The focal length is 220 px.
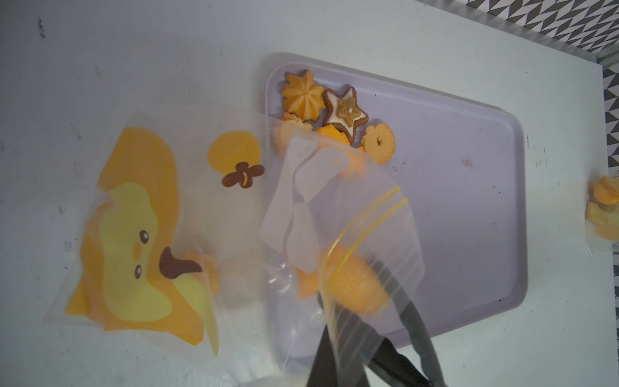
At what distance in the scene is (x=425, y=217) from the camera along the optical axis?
277 millimetres

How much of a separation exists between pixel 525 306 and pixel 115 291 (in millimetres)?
529

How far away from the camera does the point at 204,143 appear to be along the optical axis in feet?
0.593

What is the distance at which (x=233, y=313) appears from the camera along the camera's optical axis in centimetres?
18.3

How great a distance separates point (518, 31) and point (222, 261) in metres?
0.558

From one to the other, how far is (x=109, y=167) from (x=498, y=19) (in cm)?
52.9

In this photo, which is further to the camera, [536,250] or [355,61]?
[536,250]

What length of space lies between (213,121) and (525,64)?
521 mm

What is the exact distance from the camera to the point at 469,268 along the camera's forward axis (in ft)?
1.004

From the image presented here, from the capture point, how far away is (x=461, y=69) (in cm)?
31.6

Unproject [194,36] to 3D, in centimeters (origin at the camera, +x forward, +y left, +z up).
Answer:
(18.6, 11.3, 13.6)

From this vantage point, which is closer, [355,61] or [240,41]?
[240,41]

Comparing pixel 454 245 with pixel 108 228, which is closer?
pixel 108 228

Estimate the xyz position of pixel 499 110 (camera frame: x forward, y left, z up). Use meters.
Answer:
(0.346, -0.278, 0.143)

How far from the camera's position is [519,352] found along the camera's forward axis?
34.7cm

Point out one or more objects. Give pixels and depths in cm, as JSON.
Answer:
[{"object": "lilac tray", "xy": [468, 201], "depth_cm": 31.1}]

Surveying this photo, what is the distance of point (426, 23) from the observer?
11.47 inches

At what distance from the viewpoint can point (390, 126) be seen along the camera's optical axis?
26.1 centimetres
